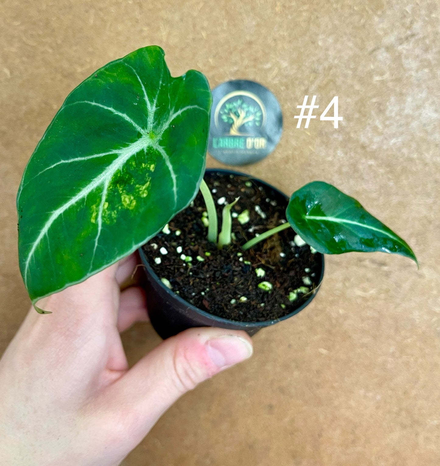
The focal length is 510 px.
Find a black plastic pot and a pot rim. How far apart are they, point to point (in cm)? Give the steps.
Black plastic pot: pixel (191, 315), depth ≈ 22.4 cm
Pot rim: pixel (215, 316), depth ≈ 21.1 cm
Offset in the image plane ≈ 1.1 cm
Depth offset = 22.4 - 21.1 = 1.3 cm
Distance = √(offset in the image plane² + depth offset²) = √(1.1² + 1.3²) = 1.7 cm
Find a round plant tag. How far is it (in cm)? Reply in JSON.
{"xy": [243, 122], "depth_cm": 28.6}
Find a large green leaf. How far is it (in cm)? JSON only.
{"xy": [111, 169], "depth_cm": 17.2}
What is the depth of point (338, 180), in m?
0.29
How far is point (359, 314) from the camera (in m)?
0.29
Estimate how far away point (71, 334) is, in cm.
22.5
